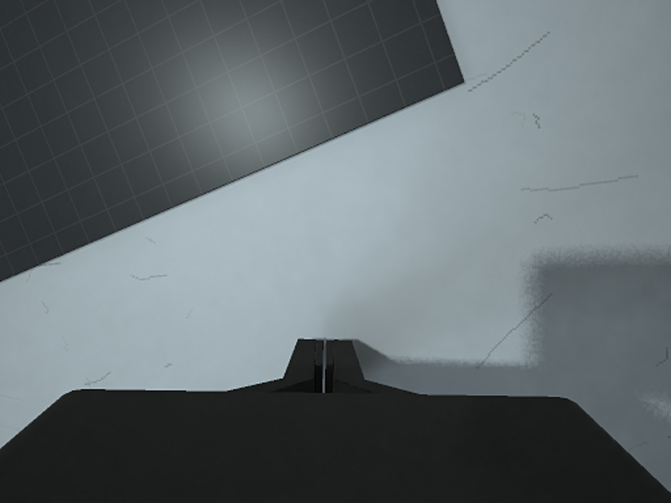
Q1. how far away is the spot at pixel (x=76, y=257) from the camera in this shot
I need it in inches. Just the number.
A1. 5.5

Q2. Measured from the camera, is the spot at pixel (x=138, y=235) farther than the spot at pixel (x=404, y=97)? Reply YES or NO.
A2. YES

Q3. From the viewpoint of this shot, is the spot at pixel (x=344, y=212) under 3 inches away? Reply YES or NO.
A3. NO

